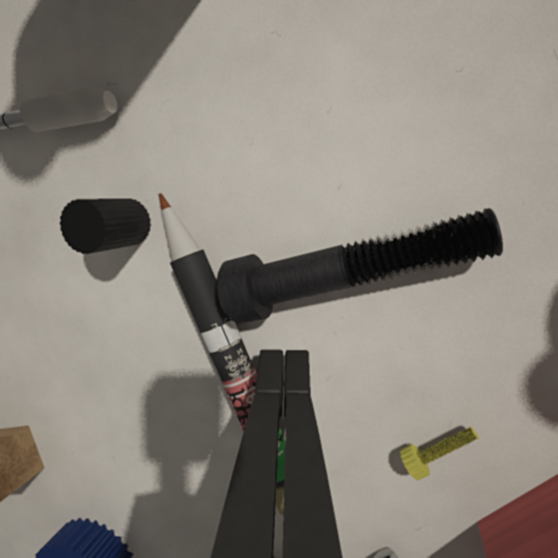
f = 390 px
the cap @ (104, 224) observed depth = 14.2 centimeters
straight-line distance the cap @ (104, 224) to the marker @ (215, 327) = 5.6 centimeters
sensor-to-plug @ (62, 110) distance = 15.5 centimeters
